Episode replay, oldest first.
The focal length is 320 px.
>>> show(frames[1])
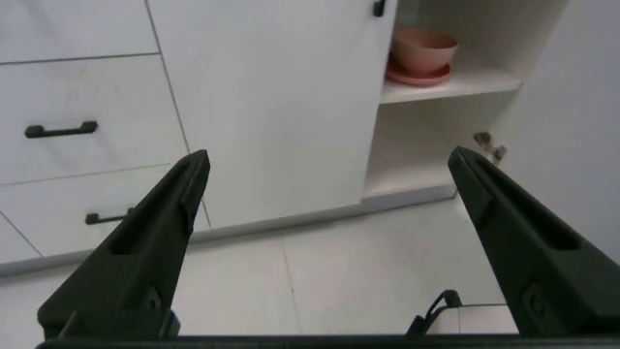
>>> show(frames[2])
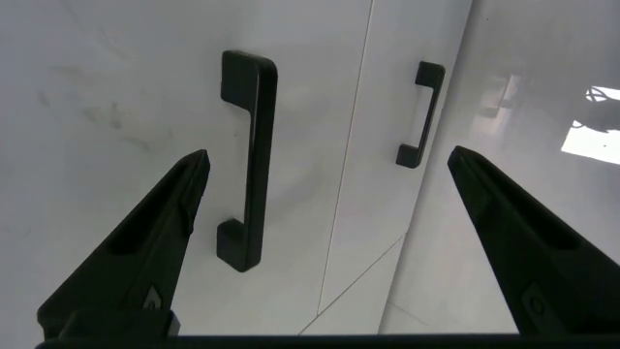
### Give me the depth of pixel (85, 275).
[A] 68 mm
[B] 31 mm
[A]

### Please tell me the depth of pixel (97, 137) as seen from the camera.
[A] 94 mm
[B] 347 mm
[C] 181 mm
[A]

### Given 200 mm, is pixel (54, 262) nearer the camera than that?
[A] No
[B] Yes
[B]

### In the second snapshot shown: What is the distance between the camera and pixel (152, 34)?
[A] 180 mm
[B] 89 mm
[B]

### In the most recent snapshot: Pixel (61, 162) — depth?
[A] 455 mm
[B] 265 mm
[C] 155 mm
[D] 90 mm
[D]

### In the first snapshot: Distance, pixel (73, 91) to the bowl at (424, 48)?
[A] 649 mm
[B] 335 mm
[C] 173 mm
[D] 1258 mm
[A]

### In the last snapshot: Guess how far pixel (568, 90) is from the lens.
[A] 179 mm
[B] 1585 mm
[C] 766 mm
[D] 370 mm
[D]

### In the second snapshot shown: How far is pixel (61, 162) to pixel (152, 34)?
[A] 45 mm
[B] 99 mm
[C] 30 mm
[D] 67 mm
[A]

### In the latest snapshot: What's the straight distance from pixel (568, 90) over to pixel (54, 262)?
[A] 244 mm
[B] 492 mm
[B]

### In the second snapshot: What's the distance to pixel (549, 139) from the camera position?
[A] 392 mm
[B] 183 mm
[A]

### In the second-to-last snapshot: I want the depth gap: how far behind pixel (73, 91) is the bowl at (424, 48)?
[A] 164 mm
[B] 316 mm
[A]

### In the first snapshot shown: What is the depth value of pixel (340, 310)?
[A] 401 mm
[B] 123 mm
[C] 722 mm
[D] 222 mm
[C]

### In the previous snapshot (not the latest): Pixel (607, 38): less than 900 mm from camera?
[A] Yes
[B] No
[A]

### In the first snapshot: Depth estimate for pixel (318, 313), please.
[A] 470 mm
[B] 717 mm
[B]

